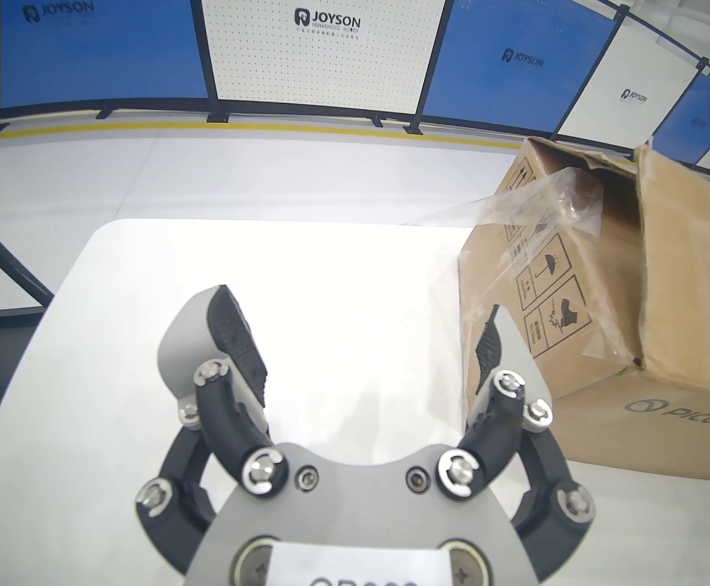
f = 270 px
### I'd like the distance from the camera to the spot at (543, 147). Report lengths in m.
Depth: 0.216 metres.

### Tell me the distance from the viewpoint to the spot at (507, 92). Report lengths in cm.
The depth is 209.8 centimetres.

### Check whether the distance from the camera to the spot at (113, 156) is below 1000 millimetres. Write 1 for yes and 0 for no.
0

